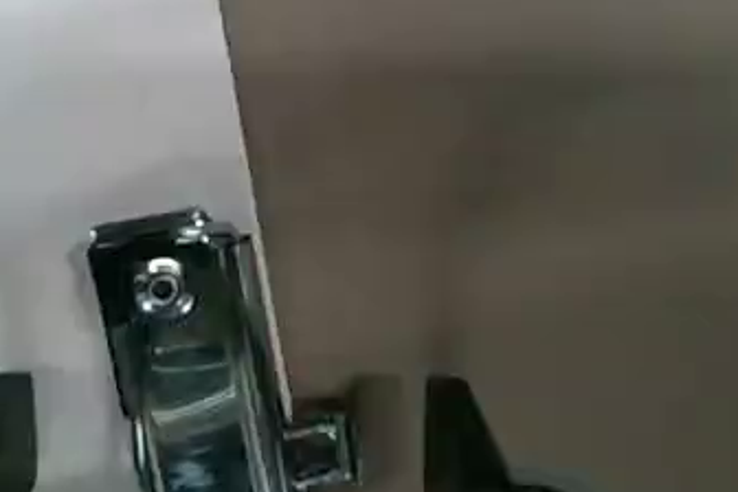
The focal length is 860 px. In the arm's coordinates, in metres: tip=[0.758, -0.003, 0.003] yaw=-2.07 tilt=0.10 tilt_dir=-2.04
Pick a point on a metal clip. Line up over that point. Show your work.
Metal clip: at (209, 422)
Going straight down, the gripper lands at: (233, 404)
Gap right in the picture ≈ -0.004 m
Gap up in the picture ≈ 0.001 m
Picture right, in the arm's axes = (cos(yaw), sin(yaw)) = (cos(-2.07), sin(-2.07)) = (-0.479, -0.878)
Picture up, in the arm's axes = (-sin(yaw), cos(yaw)) = (0.878, -0.479)
Move = gap right × picture right + gap up × picture up = -0.004 × (-0.479, -0.878) + 0.001 × (0.878, -0.479) = (0.003, 0.003) m
New position = tip + move = (0.758, -0.003) + (0.003, 0.003) = (0.761, 0.000) m
Distance to move = √(0.003² + 0.003²) = 0.004 m
Lined up already (within 0.02 m)? 0.004 < 0.02, so yes
